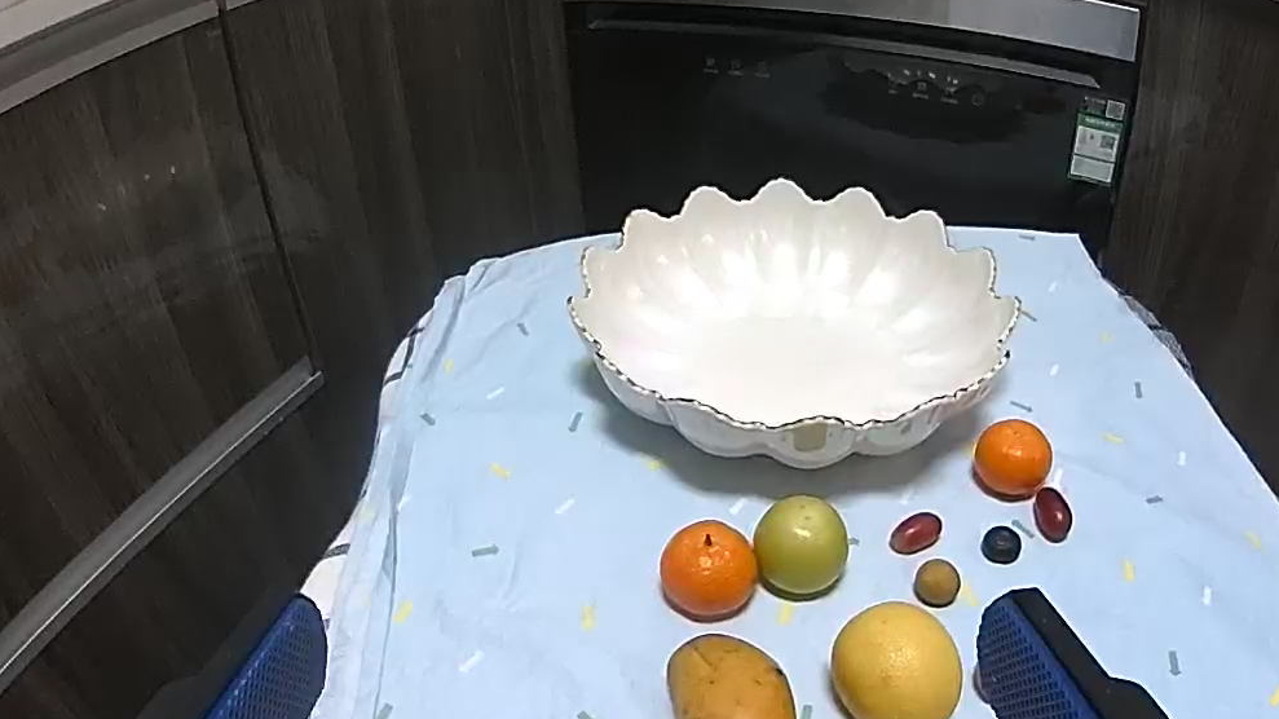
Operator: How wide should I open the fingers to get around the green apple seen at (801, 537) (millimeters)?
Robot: I'd say 46 millimeters.
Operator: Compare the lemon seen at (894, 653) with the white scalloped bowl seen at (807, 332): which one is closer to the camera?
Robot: The lemon is closer to the camera.
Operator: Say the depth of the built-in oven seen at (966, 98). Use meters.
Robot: That's 0.669 meters.
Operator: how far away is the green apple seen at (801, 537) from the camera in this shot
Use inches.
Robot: I'd estimate 14.4 inches.
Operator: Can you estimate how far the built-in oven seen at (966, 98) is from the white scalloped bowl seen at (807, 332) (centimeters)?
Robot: I get 31.2 centimeters.
